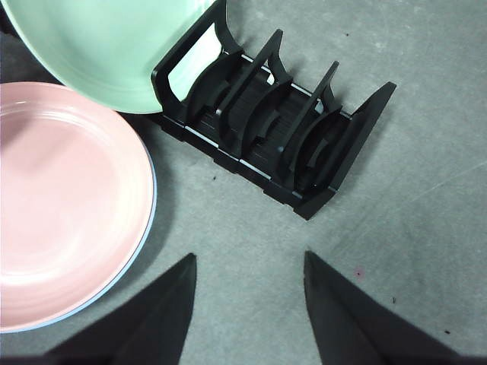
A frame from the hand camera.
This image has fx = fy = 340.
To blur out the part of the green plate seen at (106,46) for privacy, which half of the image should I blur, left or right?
left
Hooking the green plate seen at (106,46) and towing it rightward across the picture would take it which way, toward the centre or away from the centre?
toward the centre
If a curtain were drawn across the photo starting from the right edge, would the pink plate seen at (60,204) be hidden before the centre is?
no
